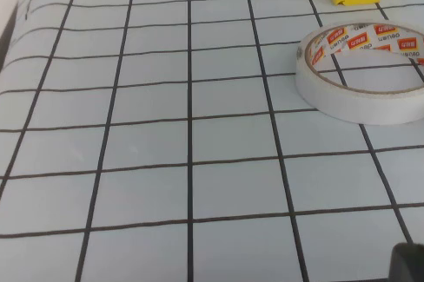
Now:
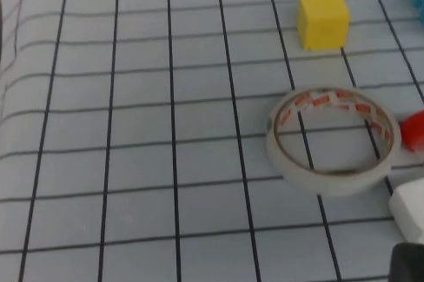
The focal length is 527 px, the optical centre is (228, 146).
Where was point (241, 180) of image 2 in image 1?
[267, 112]
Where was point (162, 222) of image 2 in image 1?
[173, 151]
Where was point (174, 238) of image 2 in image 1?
[185, 165]
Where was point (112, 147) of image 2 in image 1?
[119, 86]
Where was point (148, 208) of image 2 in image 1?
[156, 138]
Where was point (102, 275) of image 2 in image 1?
[96, 199]
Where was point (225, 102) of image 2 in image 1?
[248, 48]
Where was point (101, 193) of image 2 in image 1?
[103, 126]
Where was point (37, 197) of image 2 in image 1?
[29, 128]
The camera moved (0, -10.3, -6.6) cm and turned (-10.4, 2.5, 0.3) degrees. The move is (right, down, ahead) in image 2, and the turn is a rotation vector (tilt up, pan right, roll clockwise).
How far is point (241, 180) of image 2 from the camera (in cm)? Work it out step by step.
Same point in image 1: (267, 112)
Lens distortion: small
Without the rotation = (267, 112) rotated by (10.4, -2.5, -0.3) degrees = (244, 14)
Disparity in y = 14 − 180 = -166 px
Pixels from centre = 14 − 146 = -132 px
Depth = (focal length × move down − pixels from centre × move ahead) ÷ disparity = (527 × (-10.3) − (-132) × (-6.6)) ÷ (-166) = (-5428.1 − 871.2) ÷ (-166) = -6299.3 ÷ (-166) = 37.9 cm
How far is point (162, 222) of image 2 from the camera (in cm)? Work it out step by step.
Same point in image 1: (173, 151)
Lens distortion: small
Without the rotation = (173, 151) rotated by (10.4, -2.5, -0.3) degrees = (148, 55)
Disparity in y = 55 − 222 = -167 px
Pixels from centre = 55 − 146 = -91 px
Depth = (focal length × move down − pixels from centre × move ahead) ÷ disparity = (527 × (-10.3) − (-91) × (-6.6)) ÷ (-167) = (-5428.1 − 600.6) ÷ (-167) = -6028.7 ÷ (-167) = 36.1 cm
